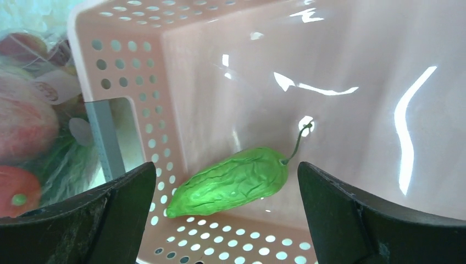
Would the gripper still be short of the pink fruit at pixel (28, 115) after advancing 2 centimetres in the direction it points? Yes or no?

yes

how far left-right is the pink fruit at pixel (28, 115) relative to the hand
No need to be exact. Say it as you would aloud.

left by fifteen centimetres

